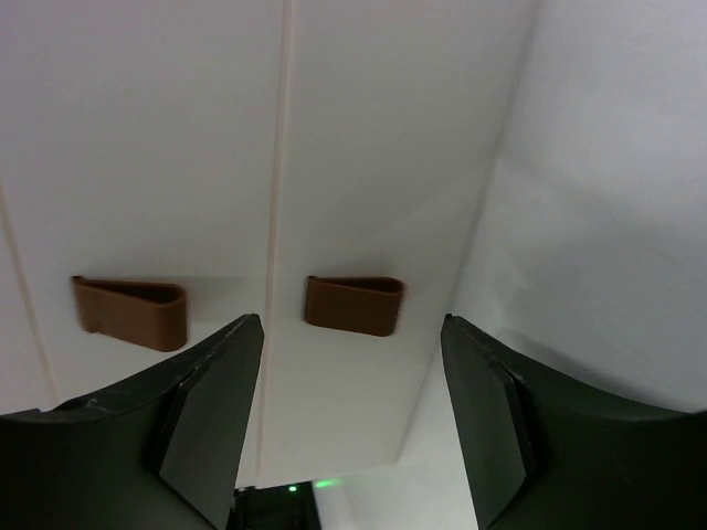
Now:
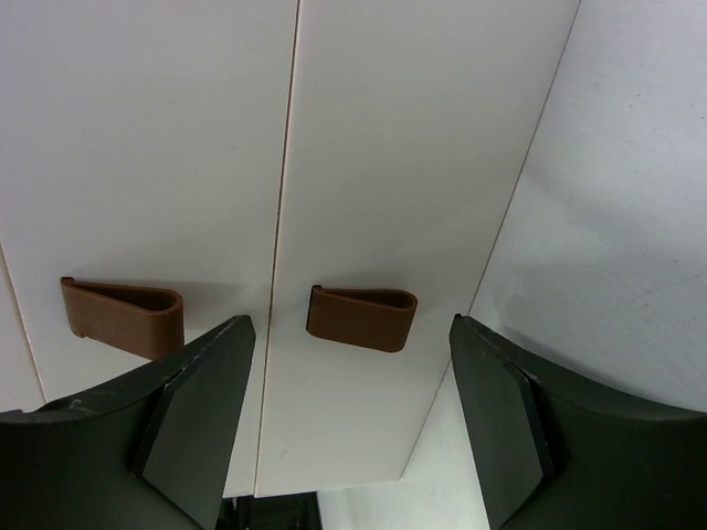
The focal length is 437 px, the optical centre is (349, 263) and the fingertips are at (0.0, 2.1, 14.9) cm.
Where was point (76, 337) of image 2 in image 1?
[87, 333]
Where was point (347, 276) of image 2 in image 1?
[339, 265]
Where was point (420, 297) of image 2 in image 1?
[407, 282]
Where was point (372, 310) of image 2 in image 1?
[364, 297]
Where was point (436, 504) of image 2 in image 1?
[432, 492]
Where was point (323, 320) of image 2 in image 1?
[318, 308]
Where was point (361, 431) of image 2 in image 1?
[359, 417]
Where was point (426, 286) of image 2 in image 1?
[413, 270]
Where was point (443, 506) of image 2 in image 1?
[438, 495]
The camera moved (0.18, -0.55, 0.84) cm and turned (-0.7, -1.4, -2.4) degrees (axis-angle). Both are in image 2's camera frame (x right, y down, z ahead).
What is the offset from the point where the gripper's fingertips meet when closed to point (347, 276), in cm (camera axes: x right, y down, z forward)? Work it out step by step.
In image 1: (339, 265)
Lens distortion: small
With the camera's turn undone = (339, 265) rotated by (0.7, 1.4, 2.4) degrees = (350, 259)
Shift in y = 259 - 276 = -17 px
Pixels from centre = 259 - 263 = -4 px
Depth = (focal length × move down - pixels from centre × move ahead) / shift = (437 × (-0.55) - (-4) × 0.84) / (-17) = (-240.35 - (-3.36)) / (-17) = -236.99 / (-17) = 13.9 cm
Right of the camera = (x - centre x) × depth / focal length = (347 - 349) × 13.9 / 437 = -0.1 cm
Down from the camera = (y - centre y) × depth / focal length = (276 - 263) × 13.9 / 437 = 0.4 cm
Offset = (right, down, depth) - fingertips = (-0.1, 0.4, 13.9) - (0.0, 2.1, 14.9) = (-0.1, -1.7, -1.0) cm
If I closed now, would that point be between the fingertips? no
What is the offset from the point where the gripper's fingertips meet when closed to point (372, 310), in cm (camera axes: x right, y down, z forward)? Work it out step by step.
In image 1: (364, 297)
Lens distortion: small
With the camera's turn undone = (364, 297) rotated by (0.7, 1.4, 2.4) degrees = (373, 292)
Shift in y = 292 - 310 = -18 px
Pixels from centre = 292 - 263 = 29 px
Depth = (focal length × move down - pixels from centre × move ahead) / shift = (437 × (-0.55) - 29 × 0.84) / (-18) = (-240.35 - 24.36) / (-18) = -264.71 / (-18) = 14.7 cm
Right of the camera = (x - centre x) × depth / focal length = (372 - 349) × 14.7 / 437 = 0.8 cm
Down from the camera = (y - centre y) × depth / focal length = (310 - 263) × 14.7 / 437 = 1.6 cm
Offset = (right, down, depth) - fingertips = (0.8, 1.6, 14.7) - (0.0, 2.1, 14.9) = (0.8, -0.5, -0.2) cm
If I closed now, would that point be between the fingertips? yes
